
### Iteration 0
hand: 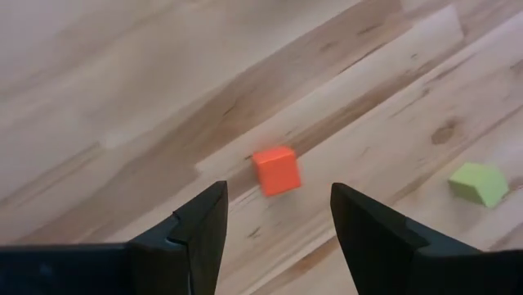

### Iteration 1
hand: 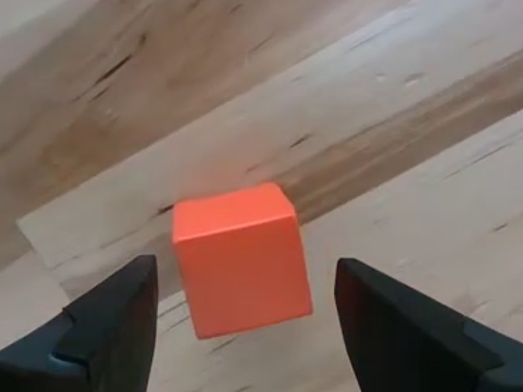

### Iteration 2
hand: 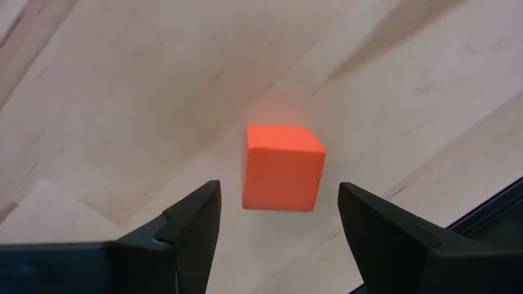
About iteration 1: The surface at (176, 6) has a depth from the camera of 11.7 centimeters.
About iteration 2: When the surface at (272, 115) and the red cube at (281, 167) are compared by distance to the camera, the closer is the red cube at (281, 167).
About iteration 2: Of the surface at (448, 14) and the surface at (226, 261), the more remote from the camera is the surface at (226, 261).
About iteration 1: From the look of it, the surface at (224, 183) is 13.1 centimeters from the camera.
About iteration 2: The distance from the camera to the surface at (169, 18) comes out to 10.5 centimeters.
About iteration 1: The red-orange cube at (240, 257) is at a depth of 10.9 centimeters.
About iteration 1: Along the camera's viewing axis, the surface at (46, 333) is 6.6 centimeters out.
